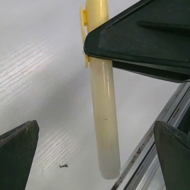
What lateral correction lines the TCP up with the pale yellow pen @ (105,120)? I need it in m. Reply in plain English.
Looks like 0.007 m right.
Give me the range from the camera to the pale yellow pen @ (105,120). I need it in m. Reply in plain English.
Around 0.133 m.
